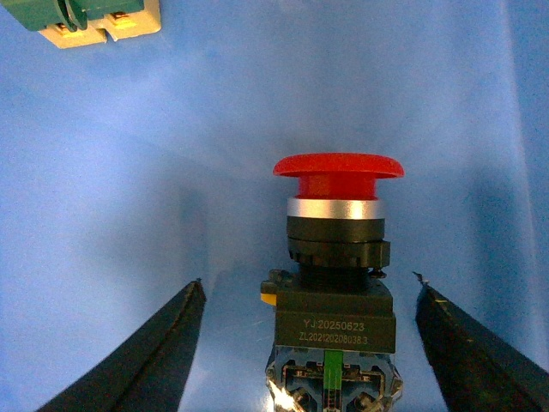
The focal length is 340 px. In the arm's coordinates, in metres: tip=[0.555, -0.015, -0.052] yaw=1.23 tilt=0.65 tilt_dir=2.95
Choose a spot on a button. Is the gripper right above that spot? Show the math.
Button: at (336, 249)
Going straight down, the gripper lands at: (304, 283)
Error right in the picture ≈ 0.008 m
Error up in the picture ≈ 0.009 m
Picture right, in the arm's axes = (cos(yaw), sin(yaw)) = (cos(1.23), sin(1.23)) = (0.334, 0.942)
Picture up, in the arm's axes = (-sin(yaw), cos(yaw)) = (-0.942, 0.334)
Move = error right * picture right + error up * picture up = 0.008 * (0.334, 0.942) + 0.009 * (-0.942, 0.334) = (-0.006, 0.011) m
Goal = tip + move = (0.555, -0.015) + (-0.006, 0.011) = (0.549, -0.004) m
Length of the move = sqrt((-0.006)^2 + 0.011^2) = 0.013 m
Lined up (within 0.02 m)? 0.013 < 0.02, so yes
